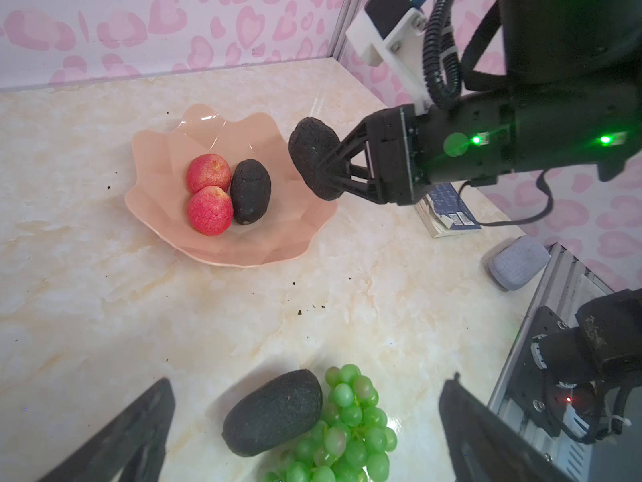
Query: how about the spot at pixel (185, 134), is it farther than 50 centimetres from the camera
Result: no
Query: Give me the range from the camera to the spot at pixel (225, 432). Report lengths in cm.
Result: The camera is 22.4 centimetres from the spot at pixel (225, 432).
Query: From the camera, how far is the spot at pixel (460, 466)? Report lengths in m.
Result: 0.086 metres from the camera.
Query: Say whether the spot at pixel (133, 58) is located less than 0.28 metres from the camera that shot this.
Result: no
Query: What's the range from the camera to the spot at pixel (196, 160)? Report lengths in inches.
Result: Estimated at 13.0 inches.
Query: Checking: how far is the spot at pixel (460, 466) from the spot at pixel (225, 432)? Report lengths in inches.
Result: 8.1 inches
